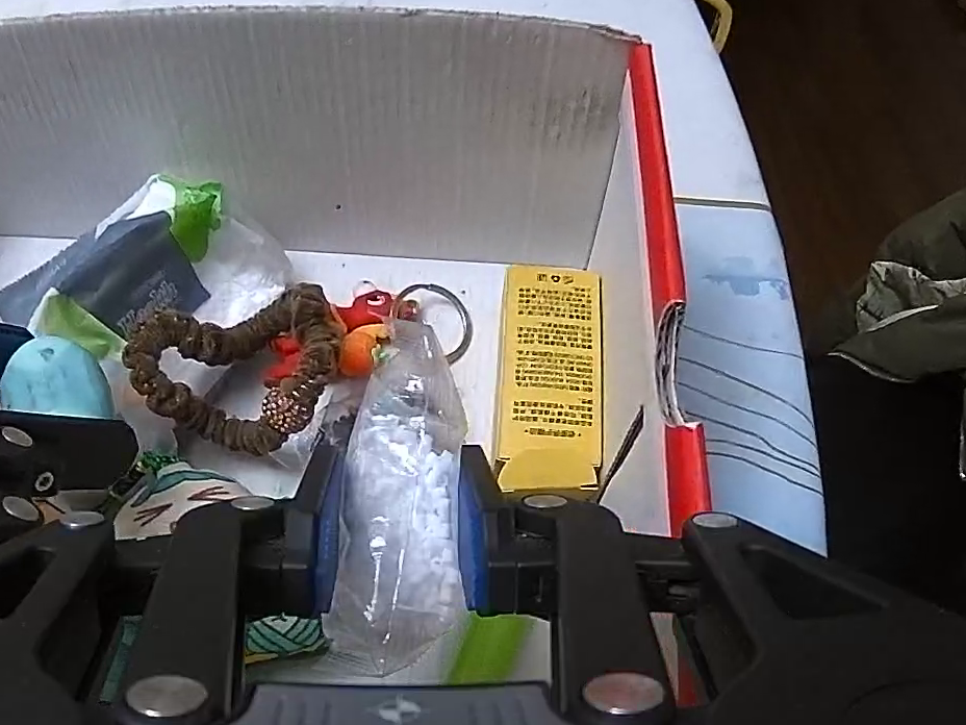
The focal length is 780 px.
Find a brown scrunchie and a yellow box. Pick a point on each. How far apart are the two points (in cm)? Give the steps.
Brown scrunchie: at (302, 311), depth ≈ 25.0 cm
Yellow box: at (551, 306), depth ≈ 24.5 cm
Gap in the image plane ≈ 7.9 cm
Depth gap = 25.0 - 24.5 = 0.5 cm
Distance = √(gap in the image plane² + depth gap²) = √(7.9² + 0.5²) = 7.9 cm
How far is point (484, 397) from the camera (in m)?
0.26
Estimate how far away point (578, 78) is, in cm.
22.2
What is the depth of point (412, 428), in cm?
13.2
